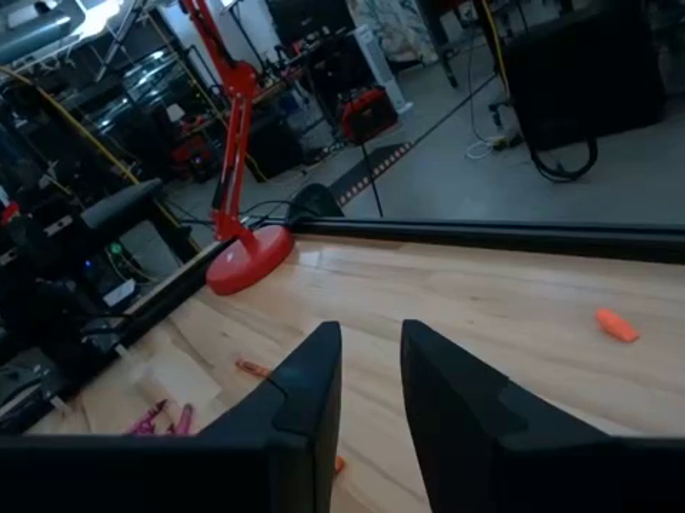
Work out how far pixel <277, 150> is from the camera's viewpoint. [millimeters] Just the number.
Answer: 4652
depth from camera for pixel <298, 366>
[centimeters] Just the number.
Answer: 7.9
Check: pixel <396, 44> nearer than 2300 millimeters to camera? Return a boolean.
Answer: false
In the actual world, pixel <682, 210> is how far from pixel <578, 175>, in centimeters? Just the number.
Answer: 52.4
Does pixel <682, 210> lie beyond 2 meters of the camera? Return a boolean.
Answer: false
